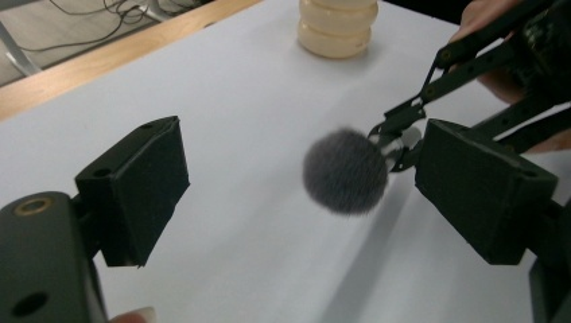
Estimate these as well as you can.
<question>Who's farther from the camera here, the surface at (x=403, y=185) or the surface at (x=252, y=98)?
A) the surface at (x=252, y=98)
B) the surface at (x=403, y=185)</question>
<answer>A</answer>
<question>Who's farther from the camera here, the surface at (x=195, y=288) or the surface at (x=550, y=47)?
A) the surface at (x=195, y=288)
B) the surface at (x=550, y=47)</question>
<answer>A</answer>
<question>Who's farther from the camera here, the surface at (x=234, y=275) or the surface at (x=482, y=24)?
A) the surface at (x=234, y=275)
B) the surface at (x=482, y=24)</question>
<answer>A</answer>
